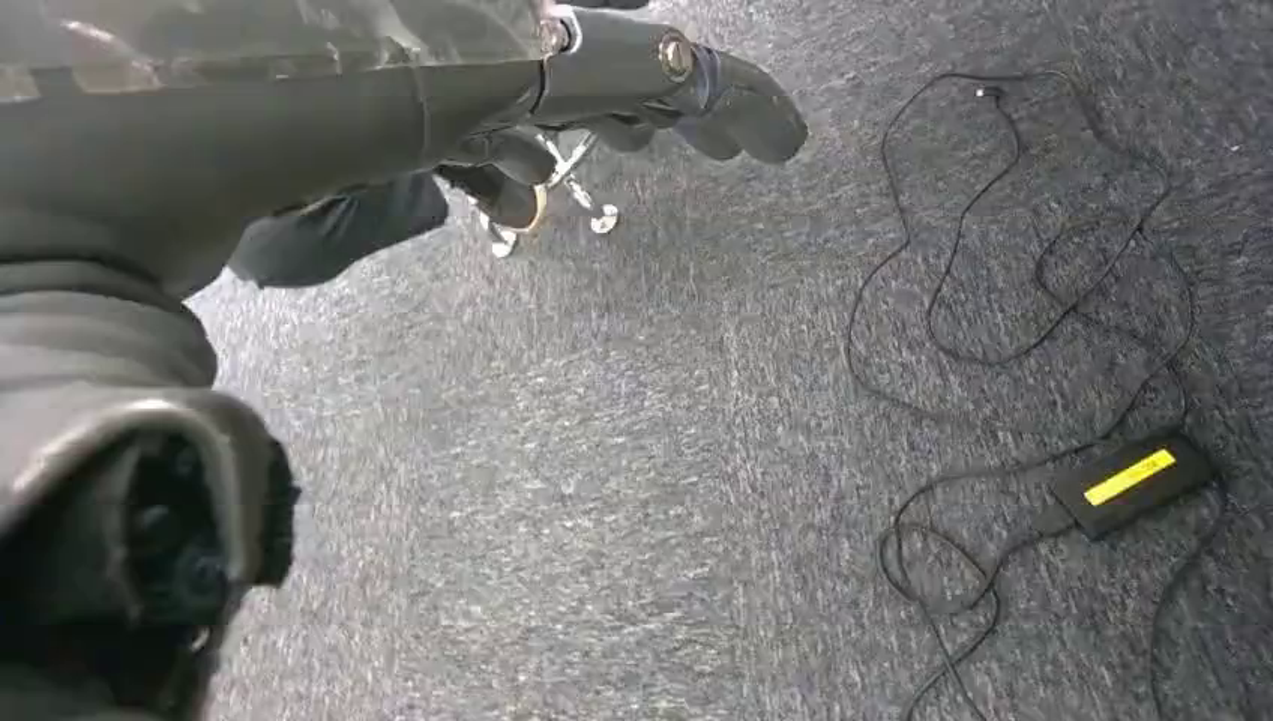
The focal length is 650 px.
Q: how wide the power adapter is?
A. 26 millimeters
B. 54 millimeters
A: B
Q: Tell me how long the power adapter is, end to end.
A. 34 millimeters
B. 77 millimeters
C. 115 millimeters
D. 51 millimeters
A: C
